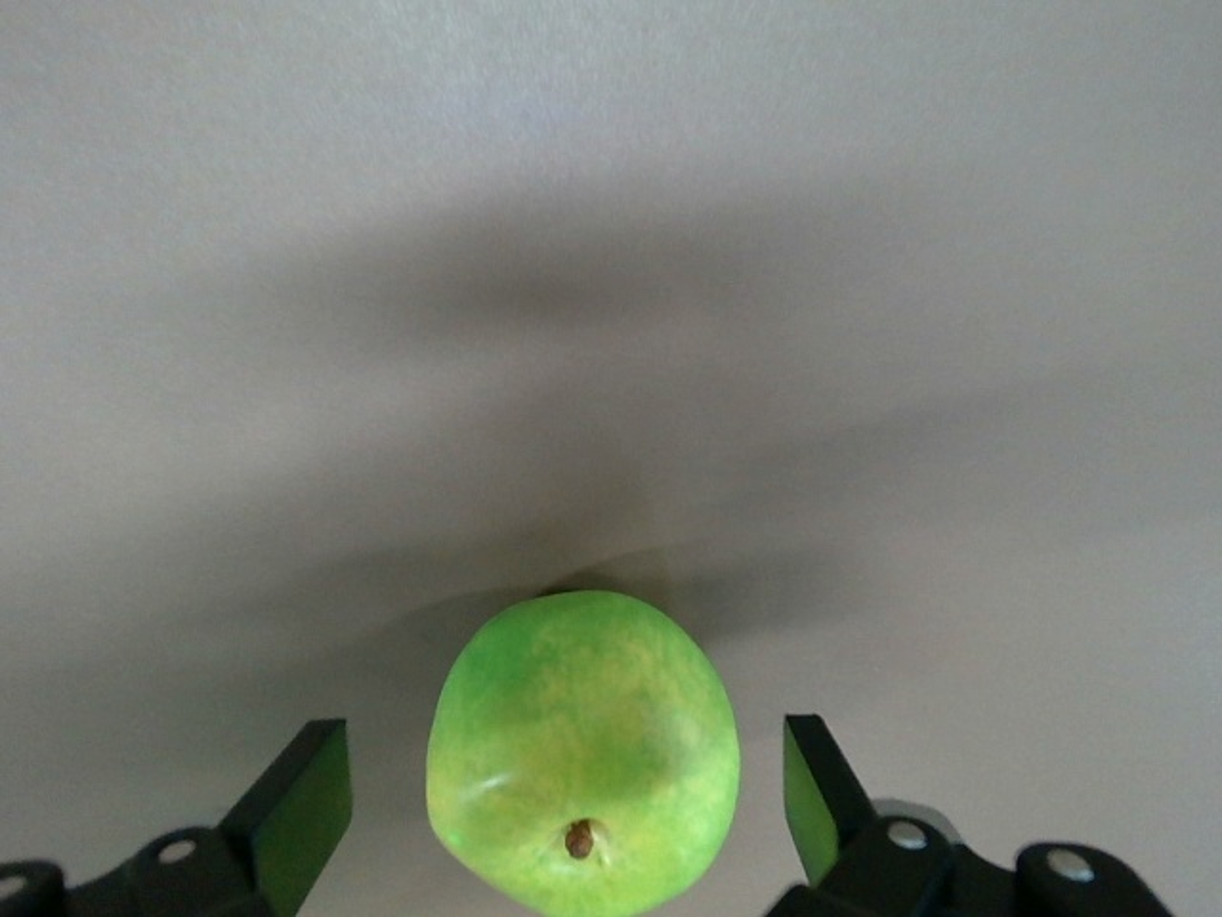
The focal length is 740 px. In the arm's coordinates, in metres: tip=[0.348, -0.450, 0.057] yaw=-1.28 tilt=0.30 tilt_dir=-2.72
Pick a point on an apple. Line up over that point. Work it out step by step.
Apple: pixel (581, 747)
Spot straight below the gripper: (567, 691)
Error right in the image ≈ 0.004 m
Error up in the image ≈ -0.008 m
Image right, in the arm's axes = (cos(yaw), sin(yaw)) = (cos(-1.28), sin(-1.28)) = (0.287, -0.958)
Image up, in the arm's axes = (-sin(yaw), cos(yaw)) = (0.958, 0.287)
Move = error right · image right + error up · image up = 0.004 · (0.287, -0.958) + (-0.008) · (0.958, 0.287) = (-0.007, -0.006) m
New position = tip + move = (0.348, -0.450) + (-0.007, -0.006) = (0.341, -0.456) m
Distance to move = √((-0.007)² + (-0.006)²) = 0.009 m
Lined up before moving (within 0.02 m)? 0.009 < 0.02, so yes
